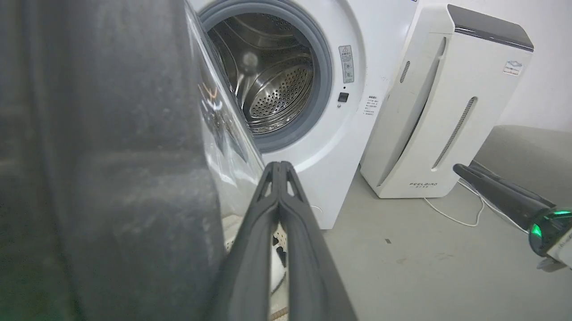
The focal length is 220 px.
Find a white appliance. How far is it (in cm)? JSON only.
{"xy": [447, 111], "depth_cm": 74.9}
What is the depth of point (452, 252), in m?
0.781
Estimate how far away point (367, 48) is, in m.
0.452
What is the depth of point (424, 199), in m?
1.036
